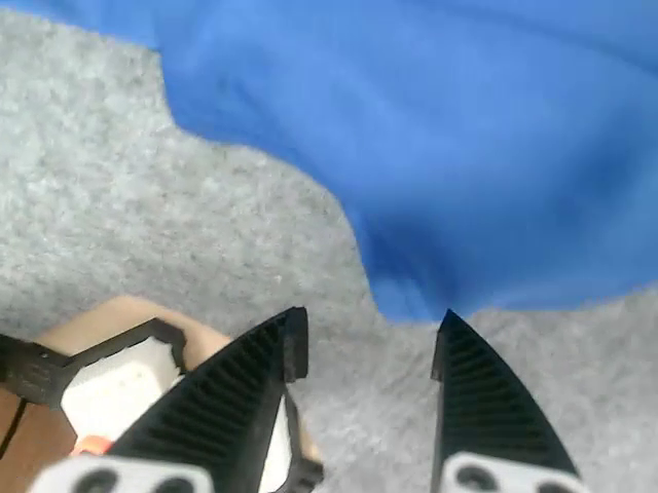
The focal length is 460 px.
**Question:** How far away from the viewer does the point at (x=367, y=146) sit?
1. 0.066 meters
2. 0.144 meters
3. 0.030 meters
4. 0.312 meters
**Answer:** 2

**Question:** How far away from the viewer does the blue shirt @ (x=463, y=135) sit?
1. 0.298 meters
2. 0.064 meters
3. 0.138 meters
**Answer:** 3

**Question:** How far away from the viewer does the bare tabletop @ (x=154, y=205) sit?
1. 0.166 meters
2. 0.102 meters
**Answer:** 1

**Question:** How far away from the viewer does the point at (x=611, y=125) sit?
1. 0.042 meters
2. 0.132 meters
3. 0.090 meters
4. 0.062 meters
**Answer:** 2

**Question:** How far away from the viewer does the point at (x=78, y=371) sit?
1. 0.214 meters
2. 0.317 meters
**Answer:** 1

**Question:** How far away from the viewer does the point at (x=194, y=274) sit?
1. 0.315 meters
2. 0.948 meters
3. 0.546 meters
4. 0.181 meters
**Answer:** 4

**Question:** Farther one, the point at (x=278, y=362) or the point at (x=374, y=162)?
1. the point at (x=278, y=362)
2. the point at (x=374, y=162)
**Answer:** 2

